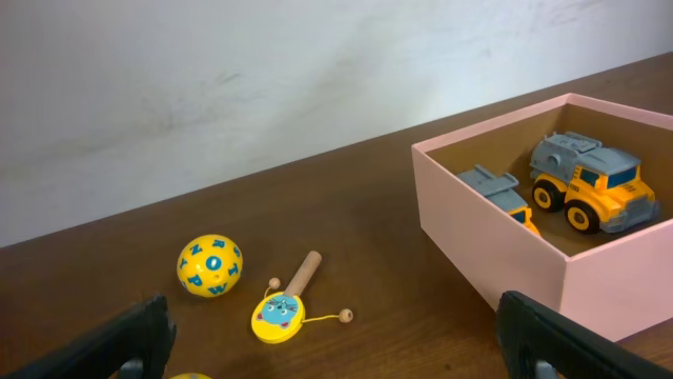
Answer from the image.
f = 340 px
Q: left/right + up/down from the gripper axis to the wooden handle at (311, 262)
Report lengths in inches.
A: Left 1.0 in and down 6.0 in.
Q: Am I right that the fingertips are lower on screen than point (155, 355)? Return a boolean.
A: False.
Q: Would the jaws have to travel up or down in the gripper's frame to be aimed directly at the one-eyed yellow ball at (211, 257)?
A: Down.
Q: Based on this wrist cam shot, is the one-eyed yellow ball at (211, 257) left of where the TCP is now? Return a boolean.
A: True
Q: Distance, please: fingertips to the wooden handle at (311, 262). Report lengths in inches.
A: 10.5 in.
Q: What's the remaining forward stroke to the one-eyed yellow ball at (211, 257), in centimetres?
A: 19.8 cm.
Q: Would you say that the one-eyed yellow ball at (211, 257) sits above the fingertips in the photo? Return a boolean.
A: True.
